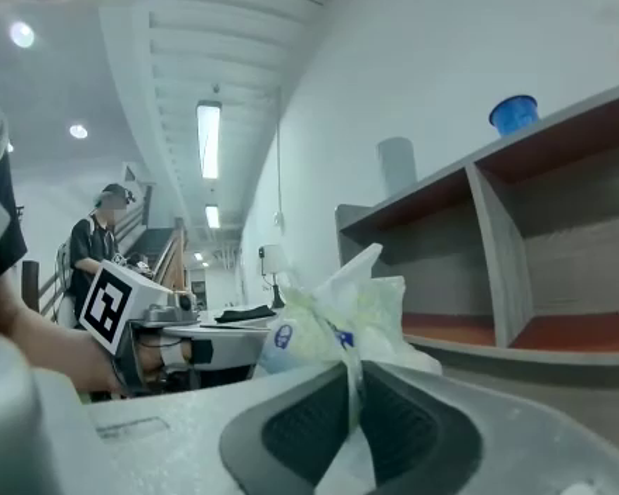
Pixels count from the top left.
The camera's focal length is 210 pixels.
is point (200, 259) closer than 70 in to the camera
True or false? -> False.
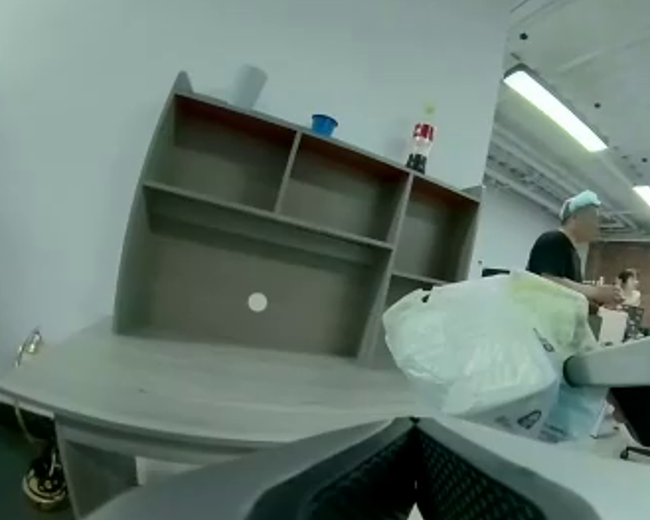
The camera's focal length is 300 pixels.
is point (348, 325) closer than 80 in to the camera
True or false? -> True.
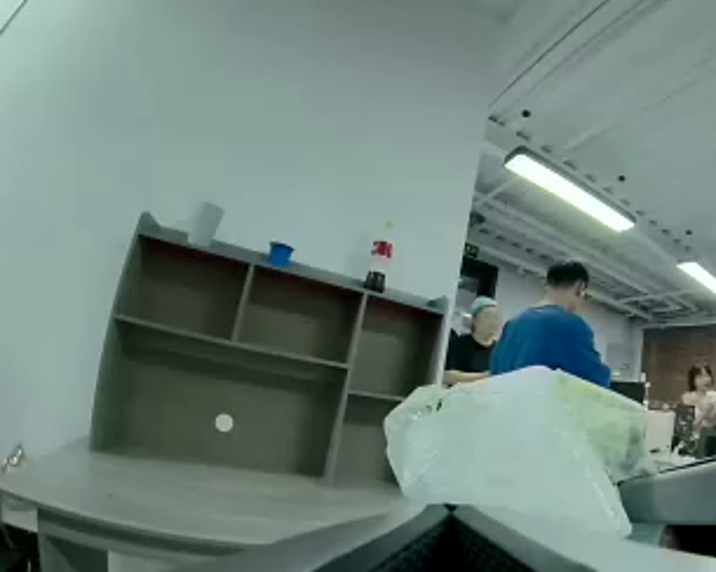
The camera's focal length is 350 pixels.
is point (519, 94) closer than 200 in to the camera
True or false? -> True.
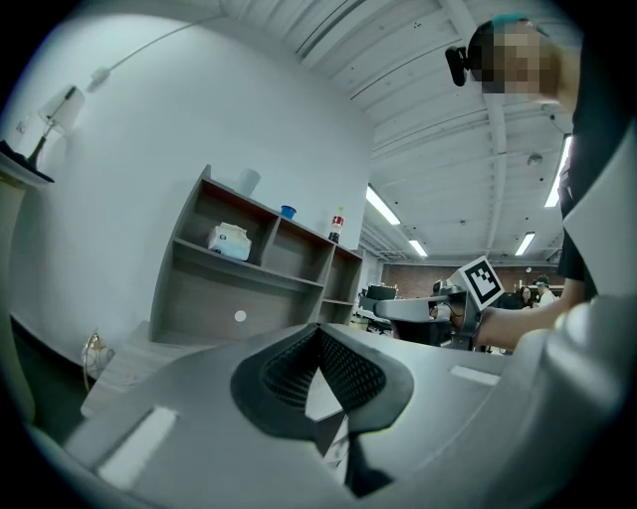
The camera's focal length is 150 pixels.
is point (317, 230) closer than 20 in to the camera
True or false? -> False.
